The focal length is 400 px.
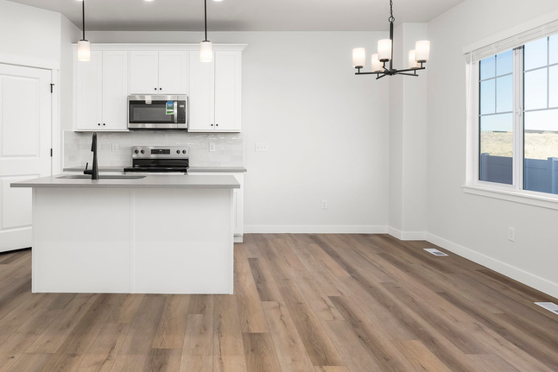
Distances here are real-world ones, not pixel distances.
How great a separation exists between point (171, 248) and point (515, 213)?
302 cm

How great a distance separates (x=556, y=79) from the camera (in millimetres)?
3454

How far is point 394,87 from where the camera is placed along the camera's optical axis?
5.37m

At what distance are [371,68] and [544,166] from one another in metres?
2.39

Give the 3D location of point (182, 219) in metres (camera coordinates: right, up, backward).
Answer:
(-0.77, -0.26, -3.11)

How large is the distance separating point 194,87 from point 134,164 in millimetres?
1286

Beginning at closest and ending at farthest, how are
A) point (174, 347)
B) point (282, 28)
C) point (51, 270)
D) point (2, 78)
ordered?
point (174, 347) < point (51, 270) < point (2, 78) < point (282, 28)

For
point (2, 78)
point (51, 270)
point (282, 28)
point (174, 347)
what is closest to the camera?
point (174, 347)

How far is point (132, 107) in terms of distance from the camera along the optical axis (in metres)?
4.76

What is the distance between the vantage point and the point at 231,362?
2202mm

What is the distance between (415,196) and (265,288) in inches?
109

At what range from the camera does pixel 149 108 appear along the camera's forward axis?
4782 mm

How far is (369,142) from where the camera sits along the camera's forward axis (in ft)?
18.2

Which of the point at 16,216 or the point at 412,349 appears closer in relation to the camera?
the point at 412,349

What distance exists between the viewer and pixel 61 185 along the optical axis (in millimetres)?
2732

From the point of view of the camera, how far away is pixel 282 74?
17.5 feet

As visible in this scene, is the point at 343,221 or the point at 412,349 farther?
the point at 343,221

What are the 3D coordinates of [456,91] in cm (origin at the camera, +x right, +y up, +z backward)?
(194, 107, -458)

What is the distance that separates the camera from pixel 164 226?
10.2ft

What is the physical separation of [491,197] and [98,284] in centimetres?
367

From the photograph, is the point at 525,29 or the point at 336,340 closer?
the point at 336,340

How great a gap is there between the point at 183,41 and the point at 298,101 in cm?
176

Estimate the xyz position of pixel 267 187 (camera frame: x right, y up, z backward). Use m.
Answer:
(-0.18, -0.01, -5.43)
